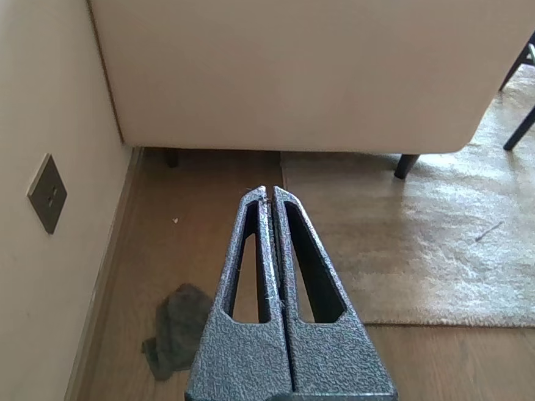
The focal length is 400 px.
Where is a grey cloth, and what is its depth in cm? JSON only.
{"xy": [170, 348], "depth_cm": 79.5}
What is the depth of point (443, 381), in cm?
77.5
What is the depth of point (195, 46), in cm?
77.6
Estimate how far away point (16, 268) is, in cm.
49.3
